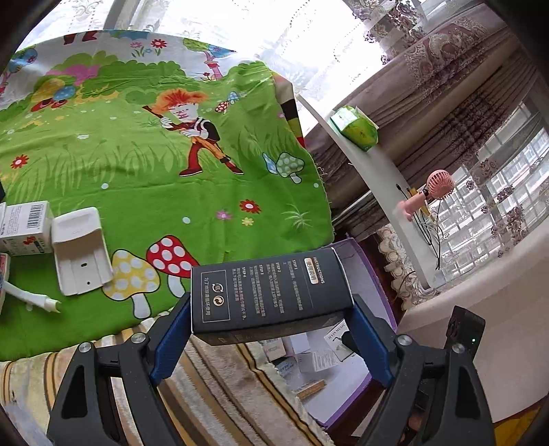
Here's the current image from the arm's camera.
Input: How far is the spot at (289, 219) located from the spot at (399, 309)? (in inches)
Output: 64
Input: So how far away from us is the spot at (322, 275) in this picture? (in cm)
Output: 11
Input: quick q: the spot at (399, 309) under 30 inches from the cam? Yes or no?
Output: No
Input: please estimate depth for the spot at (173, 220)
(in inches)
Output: 10
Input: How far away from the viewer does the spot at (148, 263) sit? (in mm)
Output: 199
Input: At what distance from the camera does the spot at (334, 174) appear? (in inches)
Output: 47
